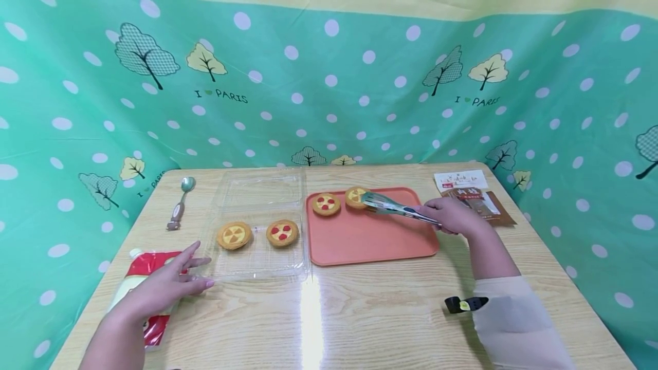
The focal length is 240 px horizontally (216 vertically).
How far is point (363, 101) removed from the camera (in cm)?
56.1

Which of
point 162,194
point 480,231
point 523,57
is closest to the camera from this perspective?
point 480,231

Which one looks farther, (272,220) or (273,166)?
(273,166)

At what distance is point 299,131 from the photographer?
61.3 centimetres

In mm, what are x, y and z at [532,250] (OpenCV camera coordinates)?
(468, 170, 560)

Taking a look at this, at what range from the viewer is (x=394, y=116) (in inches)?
24.15

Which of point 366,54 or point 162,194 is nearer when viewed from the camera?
point 366,54

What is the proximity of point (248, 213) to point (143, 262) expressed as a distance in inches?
9.38

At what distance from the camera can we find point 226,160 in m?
0.709

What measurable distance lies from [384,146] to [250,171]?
40.8cm

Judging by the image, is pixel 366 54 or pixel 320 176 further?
pixel 320 176

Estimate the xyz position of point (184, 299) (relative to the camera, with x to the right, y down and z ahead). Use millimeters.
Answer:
(-293, 250, 472)

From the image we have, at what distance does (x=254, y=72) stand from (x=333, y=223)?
408mm

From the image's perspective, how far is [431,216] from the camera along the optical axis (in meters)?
0.492

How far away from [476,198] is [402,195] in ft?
0.644

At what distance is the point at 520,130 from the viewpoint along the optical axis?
0.669 meters

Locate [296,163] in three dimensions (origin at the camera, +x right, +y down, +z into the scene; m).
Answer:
(-0.111, -0.072, 0.731)

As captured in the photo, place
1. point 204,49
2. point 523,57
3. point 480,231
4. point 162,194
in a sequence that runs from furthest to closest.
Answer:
point 162,194 > point 523,57 > point 204,49 > point 480,231

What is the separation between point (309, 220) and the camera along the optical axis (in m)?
0.598

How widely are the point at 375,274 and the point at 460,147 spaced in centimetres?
49.0

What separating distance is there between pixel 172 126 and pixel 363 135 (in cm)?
48.2

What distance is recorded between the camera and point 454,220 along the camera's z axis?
0.447m

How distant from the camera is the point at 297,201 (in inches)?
24.87
